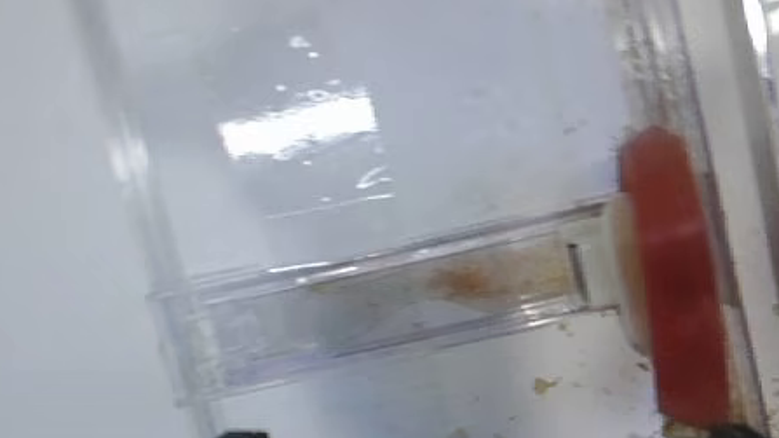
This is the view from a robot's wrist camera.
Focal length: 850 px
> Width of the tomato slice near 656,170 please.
17 millimetres
